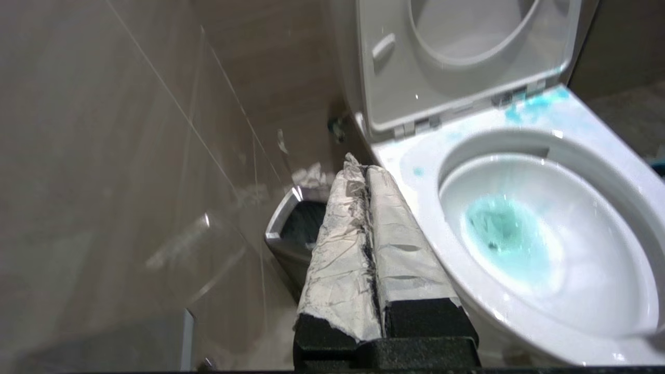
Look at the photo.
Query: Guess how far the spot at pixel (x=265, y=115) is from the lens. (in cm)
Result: Roughly 97 centimetres from the viewpoint.
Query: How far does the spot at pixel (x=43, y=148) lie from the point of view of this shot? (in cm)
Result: That's 27 centimetres.
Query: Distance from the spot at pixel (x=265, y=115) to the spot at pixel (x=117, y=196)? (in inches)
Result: They're about 26 inches apart.
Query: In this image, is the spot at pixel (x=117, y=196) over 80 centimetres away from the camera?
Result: nope
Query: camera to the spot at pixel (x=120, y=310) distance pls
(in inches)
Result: I'd estimate 12 inches.
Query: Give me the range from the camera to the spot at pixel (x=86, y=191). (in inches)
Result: The camera is 12 inches from the spot at pixel (x=86, y=191).
